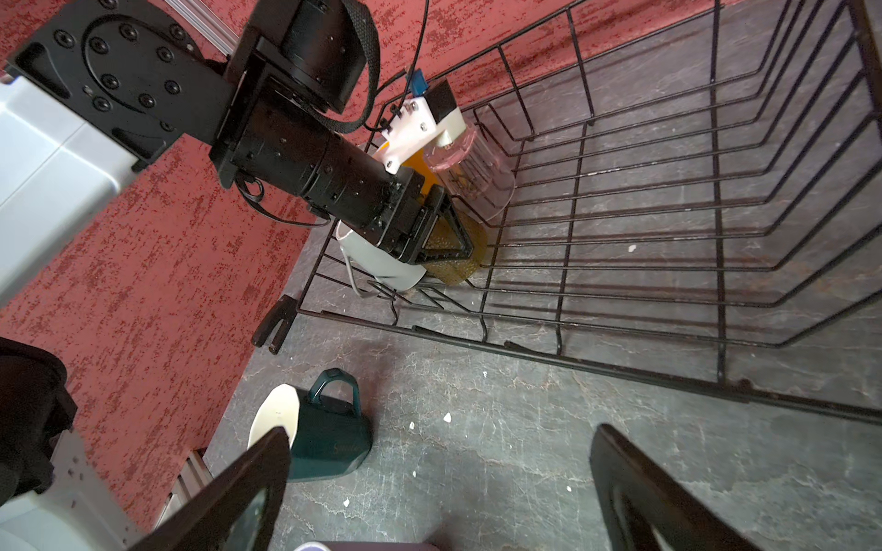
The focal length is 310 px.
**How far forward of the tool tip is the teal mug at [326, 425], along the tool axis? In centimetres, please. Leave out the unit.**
15.4

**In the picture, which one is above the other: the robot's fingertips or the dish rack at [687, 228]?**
The dish rack at [687, 228].

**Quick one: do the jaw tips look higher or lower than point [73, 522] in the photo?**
Higher.

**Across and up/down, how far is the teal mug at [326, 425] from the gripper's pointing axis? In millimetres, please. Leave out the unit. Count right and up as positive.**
(-114, -187)

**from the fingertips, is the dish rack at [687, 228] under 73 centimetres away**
Yes.

